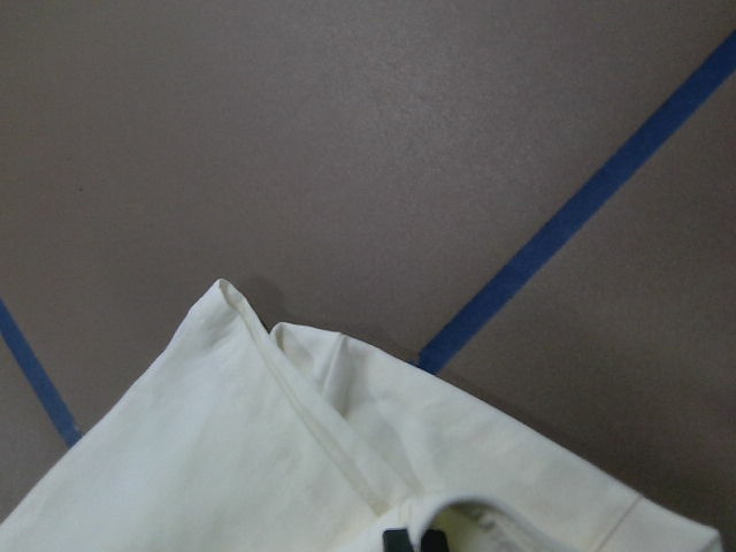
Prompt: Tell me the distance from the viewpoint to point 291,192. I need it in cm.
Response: ~23.2 cm

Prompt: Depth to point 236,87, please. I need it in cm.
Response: ~25.3 cm

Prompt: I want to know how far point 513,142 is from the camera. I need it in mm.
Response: ~205 mm

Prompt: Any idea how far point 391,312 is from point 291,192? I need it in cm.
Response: ~7.1 cm

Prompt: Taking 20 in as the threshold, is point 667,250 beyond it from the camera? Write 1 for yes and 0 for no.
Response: 0

